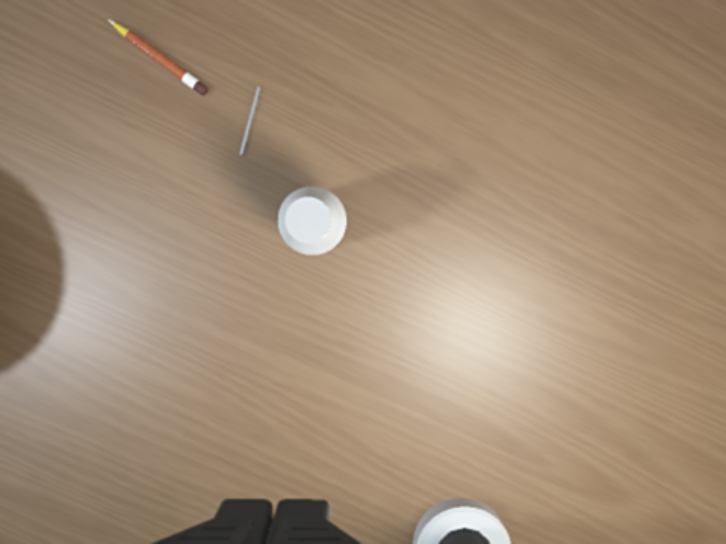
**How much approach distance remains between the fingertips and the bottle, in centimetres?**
26.0 cm.

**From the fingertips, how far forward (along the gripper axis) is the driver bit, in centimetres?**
39.8 cm.

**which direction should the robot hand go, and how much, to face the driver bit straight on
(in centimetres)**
Left 8.4 cm / up 14.1 cm.

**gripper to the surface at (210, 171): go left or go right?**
Left.

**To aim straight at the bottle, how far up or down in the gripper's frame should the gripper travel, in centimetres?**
Up 5.5 cm.

